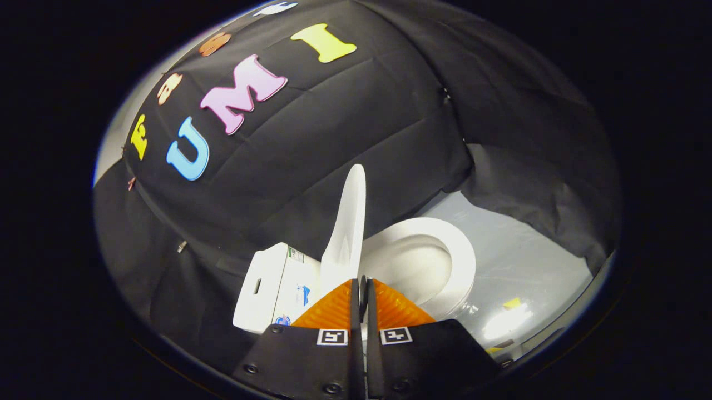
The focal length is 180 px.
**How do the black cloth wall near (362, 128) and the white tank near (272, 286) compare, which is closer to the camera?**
The white tank

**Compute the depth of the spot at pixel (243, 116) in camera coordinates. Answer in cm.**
About 56.6 cm

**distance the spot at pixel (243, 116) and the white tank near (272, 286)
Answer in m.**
About 0.776 m

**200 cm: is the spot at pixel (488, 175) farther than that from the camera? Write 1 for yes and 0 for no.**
0

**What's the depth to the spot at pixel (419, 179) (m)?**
About 0.972 m

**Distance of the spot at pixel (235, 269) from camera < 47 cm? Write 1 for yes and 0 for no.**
0

